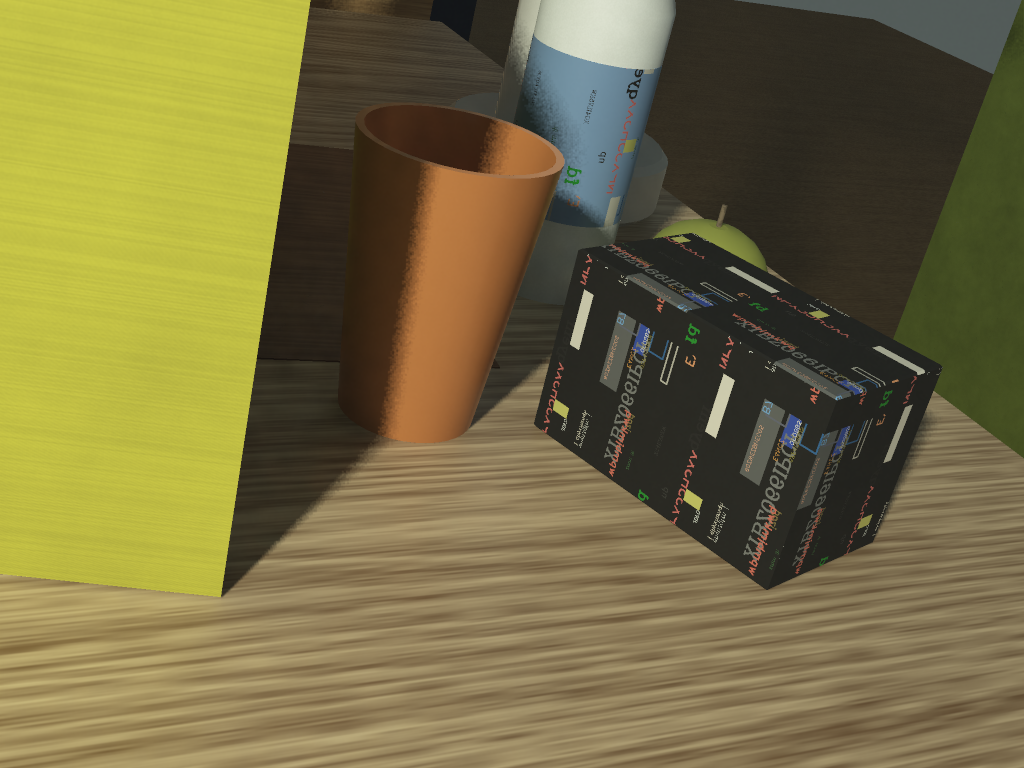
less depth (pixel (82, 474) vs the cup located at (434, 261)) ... Pixel (82, 474)
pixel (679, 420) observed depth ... 0.480 metres
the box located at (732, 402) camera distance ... 0.462 metres
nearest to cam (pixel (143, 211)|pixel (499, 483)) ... Pixel (143, 211)
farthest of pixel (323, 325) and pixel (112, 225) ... Pixel (323, 325)
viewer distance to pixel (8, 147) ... 0.329 metres
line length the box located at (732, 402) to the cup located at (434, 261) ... 0.111 metres
